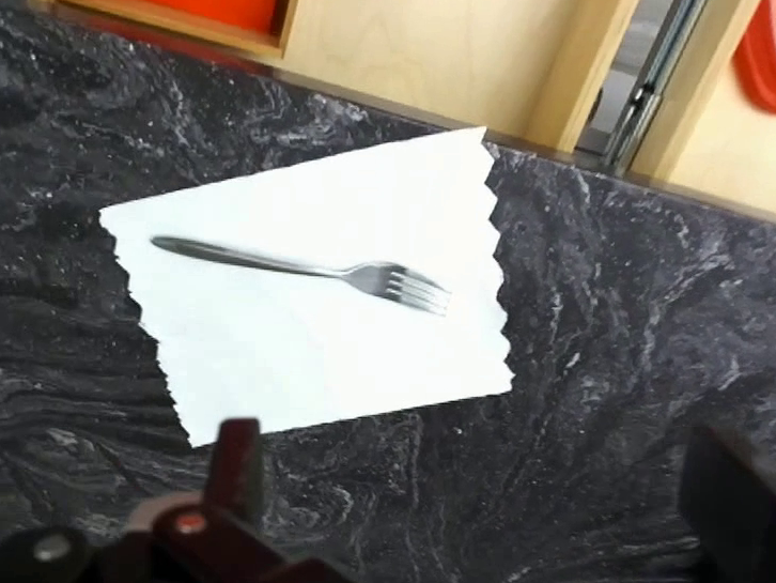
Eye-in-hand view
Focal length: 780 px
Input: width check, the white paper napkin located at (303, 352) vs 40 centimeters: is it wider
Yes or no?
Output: no
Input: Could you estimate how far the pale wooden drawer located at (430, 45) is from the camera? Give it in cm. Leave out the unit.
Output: 59.7
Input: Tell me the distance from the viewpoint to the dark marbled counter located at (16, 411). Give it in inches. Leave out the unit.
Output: 22.8
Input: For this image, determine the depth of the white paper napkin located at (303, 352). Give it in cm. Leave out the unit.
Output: 55.7
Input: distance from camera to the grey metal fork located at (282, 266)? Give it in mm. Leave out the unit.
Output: 521
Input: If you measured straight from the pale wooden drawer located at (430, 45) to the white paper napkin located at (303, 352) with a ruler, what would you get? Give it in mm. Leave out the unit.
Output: 256
